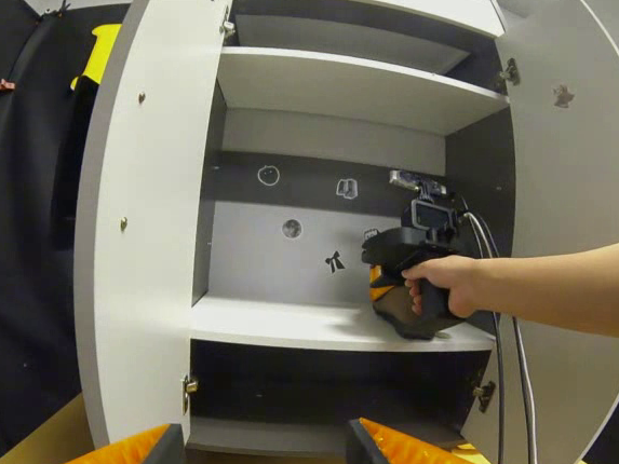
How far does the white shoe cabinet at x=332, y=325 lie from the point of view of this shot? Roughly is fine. roughly 51 cm
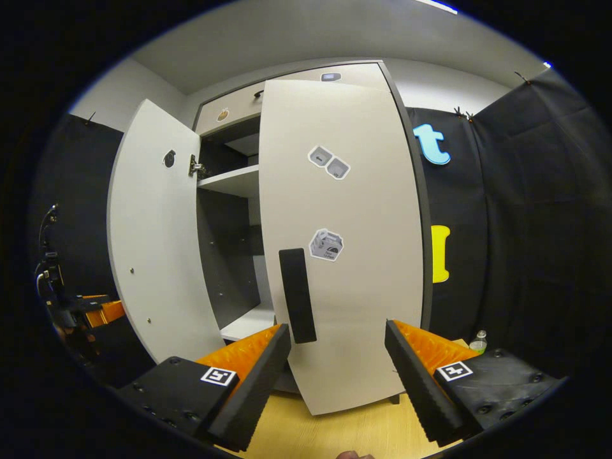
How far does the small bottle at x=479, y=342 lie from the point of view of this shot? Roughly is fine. roughly 38 cm
